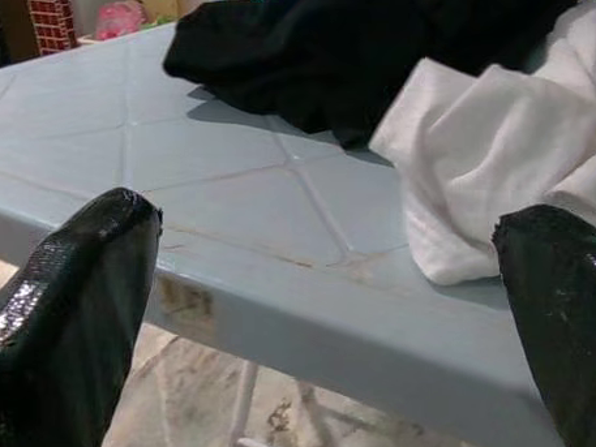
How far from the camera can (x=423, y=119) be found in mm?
242

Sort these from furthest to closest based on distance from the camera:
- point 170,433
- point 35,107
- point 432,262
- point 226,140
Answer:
point 170,433
point 35,107
point 226,140
point 432,262

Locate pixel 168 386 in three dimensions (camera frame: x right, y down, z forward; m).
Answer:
(-0.281, 0.352, 1.145)

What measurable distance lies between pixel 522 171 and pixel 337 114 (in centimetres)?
16.1

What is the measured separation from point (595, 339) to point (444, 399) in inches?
6.43

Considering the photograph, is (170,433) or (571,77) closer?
(571,77)

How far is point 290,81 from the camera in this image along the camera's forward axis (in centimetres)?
38.9

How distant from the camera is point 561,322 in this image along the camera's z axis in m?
0.083

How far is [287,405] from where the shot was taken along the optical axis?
1.101m

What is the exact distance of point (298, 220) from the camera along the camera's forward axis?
0.942 ft

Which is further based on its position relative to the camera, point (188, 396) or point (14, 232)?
point (188, 396)

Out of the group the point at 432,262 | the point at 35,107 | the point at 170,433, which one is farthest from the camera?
the point at 170,433

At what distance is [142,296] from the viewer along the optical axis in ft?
0.315

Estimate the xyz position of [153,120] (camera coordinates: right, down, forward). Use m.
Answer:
(-0.113, -0.080, 0.405)

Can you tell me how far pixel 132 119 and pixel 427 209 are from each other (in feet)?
0.844

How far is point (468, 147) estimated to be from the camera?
0.247 metres

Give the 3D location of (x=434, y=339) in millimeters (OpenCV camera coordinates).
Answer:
(57, 49, 227)

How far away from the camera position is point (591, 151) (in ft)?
0.786

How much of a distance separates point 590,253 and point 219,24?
0.421 metres

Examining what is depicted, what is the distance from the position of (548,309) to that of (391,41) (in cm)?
28.6

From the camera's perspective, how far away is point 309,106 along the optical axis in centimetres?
38.3

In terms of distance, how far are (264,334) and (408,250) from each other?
0.084 meters

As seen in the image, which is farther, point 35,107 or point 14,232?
point 35,107
